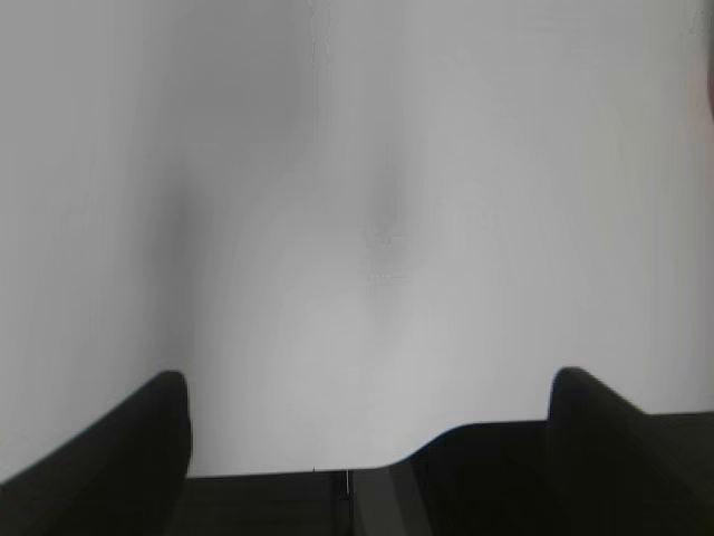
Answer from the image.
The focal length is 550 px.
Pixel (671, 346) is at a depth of 12.7 in.
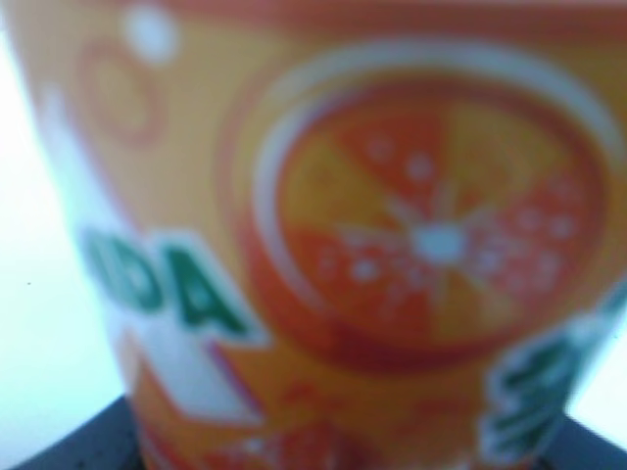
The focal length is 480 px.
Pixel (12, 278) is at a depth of 8.7 in.
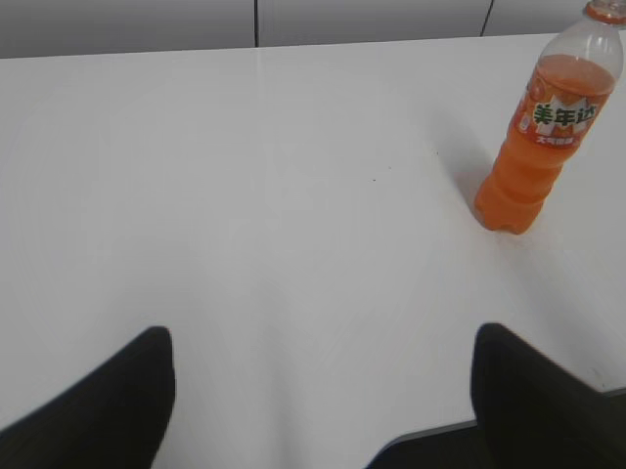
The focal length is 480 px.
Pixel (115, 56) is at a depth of 26.3 in.
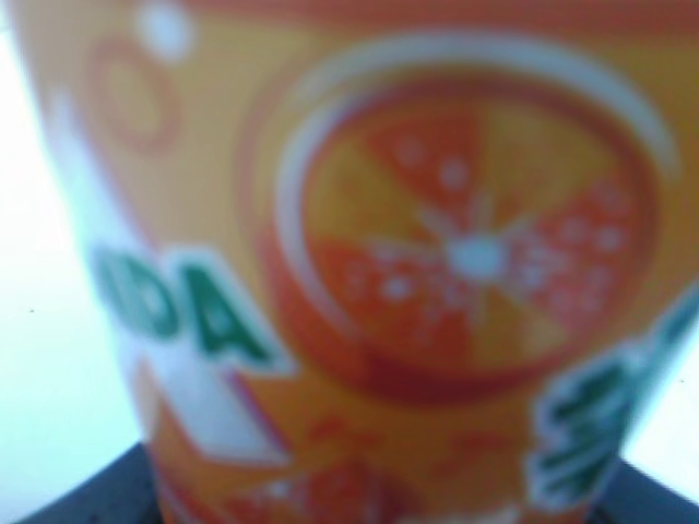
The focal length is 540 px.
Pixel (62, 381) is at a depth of 7.9 in.
